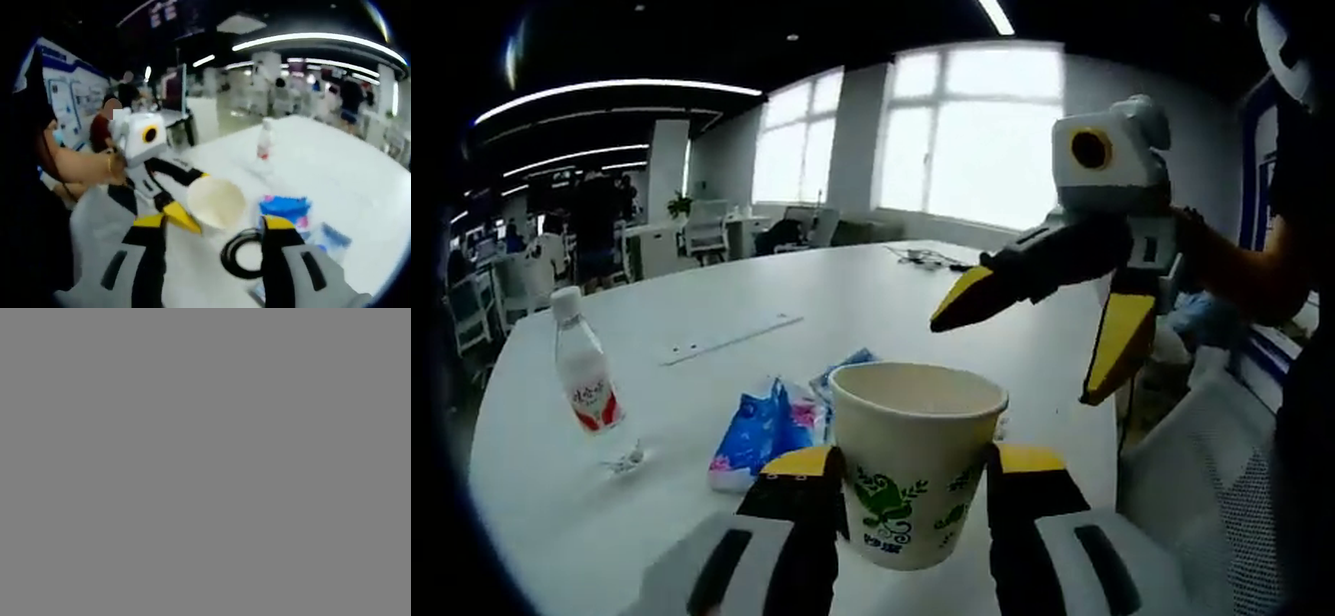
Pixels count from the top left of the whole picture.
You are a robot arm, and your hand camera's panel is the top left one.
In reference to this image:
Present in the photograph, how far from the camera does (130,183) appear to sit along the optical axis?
6.52 inches

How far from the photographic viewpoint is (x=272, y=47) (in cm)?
292.0

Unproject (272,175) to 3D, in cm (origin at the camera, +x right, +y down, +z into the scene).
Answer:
(19.4, 6.1, 40.3)

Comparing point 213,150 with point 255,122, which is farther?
point 255,122

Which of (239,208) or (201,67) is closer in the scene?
(239,208)

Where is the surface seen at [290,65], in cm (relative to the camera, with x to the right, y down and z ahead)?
(196.9, -228.2, 241.8)

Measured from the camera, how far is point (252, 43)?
10.187ft

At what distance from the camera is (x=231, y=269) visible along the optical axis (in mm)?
185

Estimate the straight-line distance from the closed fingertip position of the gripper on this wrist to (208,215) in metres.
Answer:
0.019

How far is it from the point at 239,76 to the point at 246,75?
0.271m

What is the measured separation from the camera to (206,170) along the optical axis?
1.557 feet

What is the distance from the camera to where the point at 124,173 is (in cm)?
16.9

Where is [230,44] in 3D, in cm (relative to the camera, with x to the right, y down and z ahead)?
(62.4, -377.7, 343.7)

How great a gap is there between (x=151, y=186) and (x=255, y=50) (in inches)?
195.05

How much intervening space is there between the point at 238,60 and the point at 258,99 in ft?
6.886

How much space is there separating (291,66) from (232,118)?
2140 millimetres

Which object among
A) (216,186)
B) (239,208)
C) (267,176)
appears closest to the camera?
(239,208)

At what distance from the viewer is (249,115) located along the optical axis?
330.2cm

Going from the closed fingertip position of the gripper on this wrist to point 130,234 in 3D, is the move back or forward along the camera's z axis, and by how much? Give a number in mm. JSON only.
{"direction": "back", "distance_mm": 57}

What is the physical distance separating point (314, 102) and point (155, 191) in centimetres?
259.8

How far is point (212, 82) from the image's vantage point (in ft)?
14.903

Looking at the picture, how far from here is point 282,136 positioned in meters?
0.636

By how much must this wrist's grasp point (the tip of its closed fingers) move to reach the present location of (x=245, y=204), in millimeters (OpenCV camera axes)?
(27, 0, 19)

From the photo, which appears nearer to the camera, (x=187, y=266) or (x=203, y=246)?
(x=187, y=266)

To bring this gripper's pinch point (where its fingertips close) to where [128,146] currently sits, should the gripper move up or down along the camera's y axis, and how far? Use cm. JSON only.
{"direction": "up", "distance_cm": 6.9}

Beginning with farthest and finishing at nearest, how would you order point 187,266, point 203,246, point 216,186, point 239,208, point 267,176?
point 267,176
point 203,246
point 187,266
point 216,186
point 239,208

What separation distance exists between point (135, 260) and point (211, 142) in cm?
63.6
